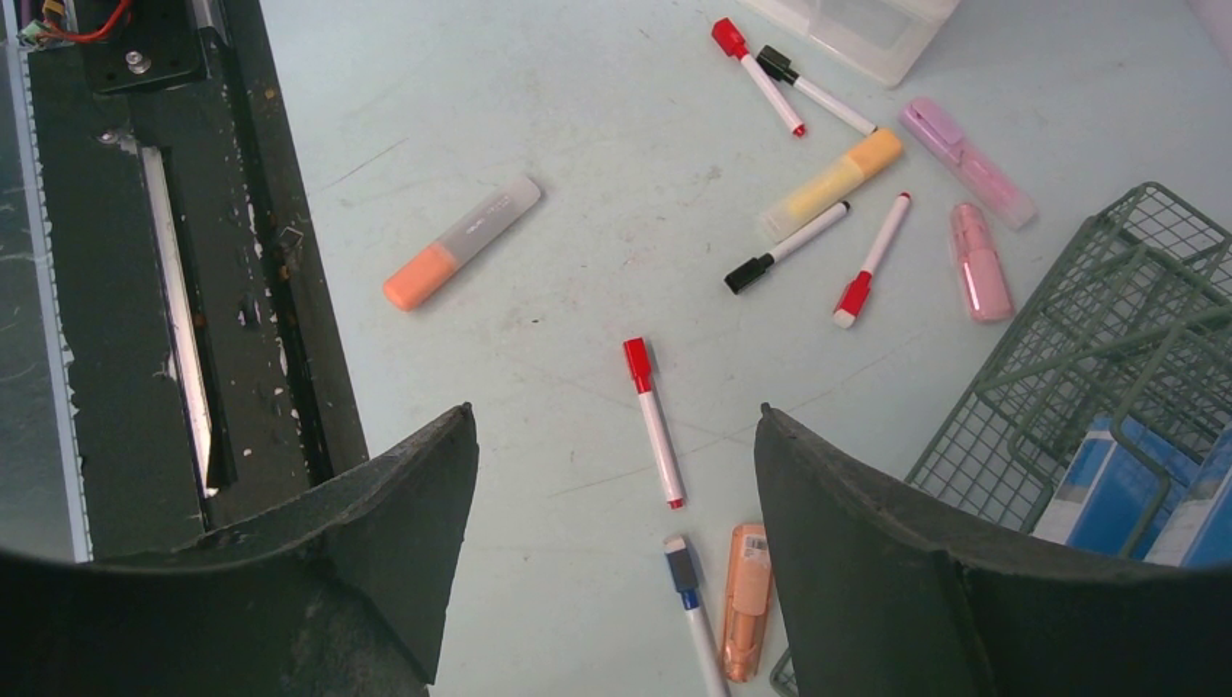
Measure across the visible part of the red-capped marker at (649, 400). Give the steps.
Actual size: about 10.3 cm
Endpoints: (633, 340), (678, 507)
Size in the image = sqrt((678 - 633)^2 + (507 - 340)^2) = 173 px
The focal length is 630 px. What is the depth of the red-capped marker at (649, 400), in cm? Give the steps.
Depth = focal length * actual size / size in the image = 630 * 10.3 / 173 = 37.5 cm
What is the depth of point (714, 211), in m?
0.428
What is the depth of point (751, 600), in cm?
35.2
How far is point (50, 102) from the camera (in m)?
0.408
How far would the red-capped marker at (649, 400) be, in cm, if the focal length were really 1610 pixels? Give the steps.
Depth = focal length * actual size / size in the image = 1610 * 10.3 / 173 = 95.9 cm
